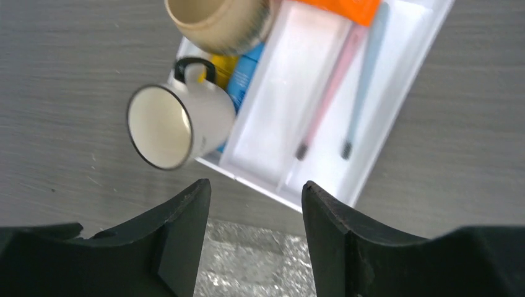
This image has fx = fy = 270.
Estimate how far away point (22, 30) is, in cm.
47.1
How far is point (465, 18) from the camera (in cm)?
28.5
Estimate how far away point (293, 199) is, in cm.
32.3
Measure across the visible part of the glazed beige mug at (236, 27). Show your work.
Actual size ≈ 9.6 cm
Opposite edges: (177, 27), (270, 27)
Size in the image = 270 − 177 = 93 px
